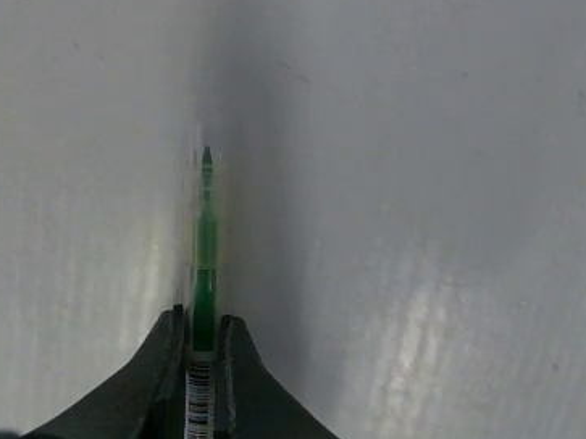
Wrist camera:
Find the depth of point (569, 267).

About 14.9 centimetres.

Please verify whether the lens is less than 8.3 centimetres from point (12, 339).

No.

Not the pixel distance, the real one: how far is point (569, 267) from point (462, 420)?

About 4.4 centimetres.

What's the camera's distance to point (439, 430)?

About 15.5 centimetres.

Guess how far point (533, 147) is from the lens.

About 14.4 centimetres.

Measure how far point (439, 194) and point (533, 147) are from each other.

About 2.2 centimetres.

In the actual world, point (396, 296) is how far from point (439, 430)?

About 3.6 centimetres.

